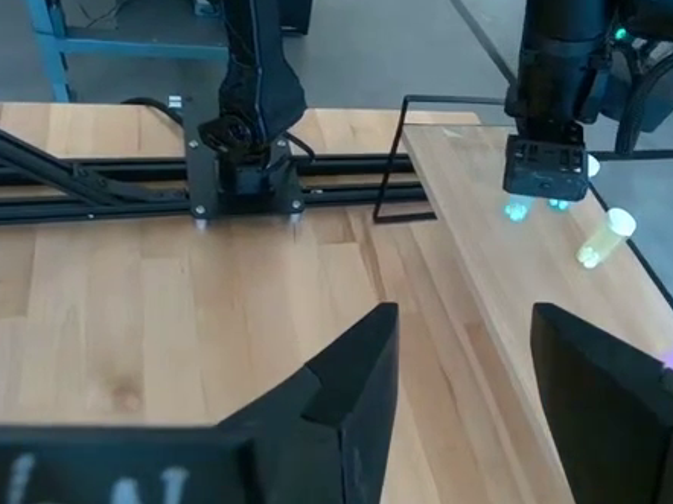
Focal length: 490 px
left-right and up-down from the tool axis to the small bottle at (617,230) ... 17 centimetres right, then 9 centimetres down
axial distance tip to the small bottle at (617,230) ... 32 centimetres
